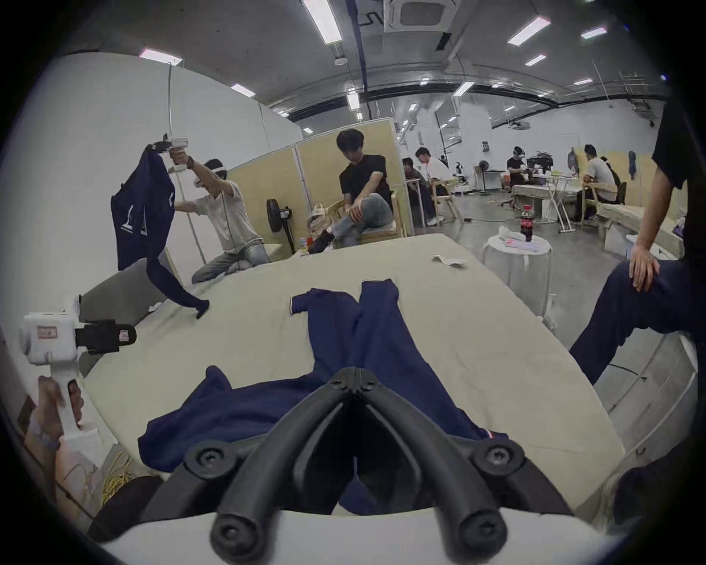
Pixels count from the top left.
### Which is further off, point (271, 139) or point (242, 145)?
Point (271, 139) is deeper.

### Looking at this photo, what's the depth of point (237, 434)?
24 cm or so.

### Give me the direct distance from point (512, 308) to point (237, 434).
I'd say 60 cm.

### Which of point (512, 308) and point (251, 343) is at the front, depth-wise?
Point (512, 308) is nearer.

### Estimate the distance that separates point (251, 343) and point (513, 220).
That's roughly 365 cm.

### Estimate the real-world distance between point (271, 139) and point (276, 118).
Close to 88 cm.

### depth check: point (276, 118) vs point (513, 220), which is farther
Looks like point (276, 118).

